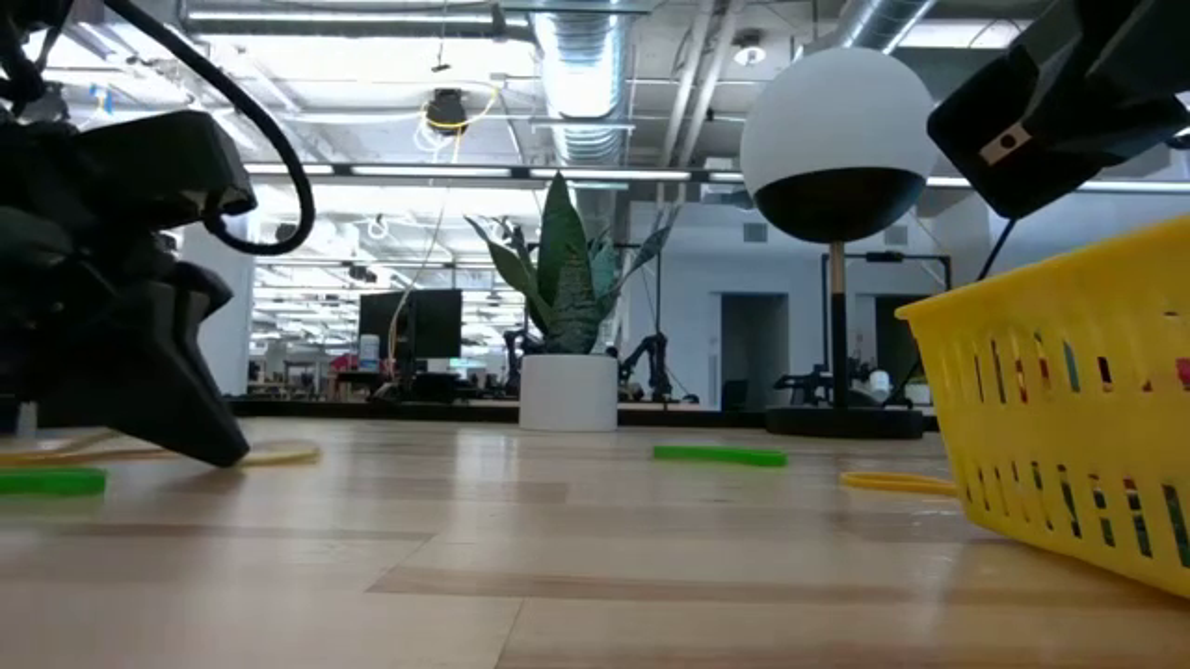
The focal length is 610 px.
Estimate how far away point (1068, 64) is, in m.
0.184
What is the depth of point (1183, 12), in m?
0.154
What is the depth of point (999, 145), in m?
0.261
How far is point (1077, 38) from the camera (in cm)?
19.7
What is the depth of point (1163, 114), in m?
0.191
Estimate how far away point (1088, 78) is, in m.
0.184
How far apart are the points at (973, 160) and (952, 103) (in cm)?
2.7
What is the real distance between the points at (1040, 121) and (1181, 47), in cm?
3.1
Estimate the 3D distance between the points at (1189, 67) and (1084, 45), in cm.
4.7
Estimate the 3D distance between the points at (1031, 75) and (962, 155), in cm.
4.9
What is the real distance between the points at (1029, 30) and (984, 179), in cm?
6.6
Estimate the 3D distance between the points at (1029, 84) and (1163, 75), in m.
0.081
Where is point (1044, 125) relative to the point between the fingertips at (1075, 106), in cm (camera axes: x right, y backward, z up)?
-0.3, -0.7, -0.2
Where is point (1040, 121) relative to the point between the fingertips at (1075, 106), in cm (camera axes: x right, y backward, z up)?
-0.4, -0.8, -0.1
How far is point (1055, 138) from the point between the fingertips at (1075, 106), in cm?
0.9
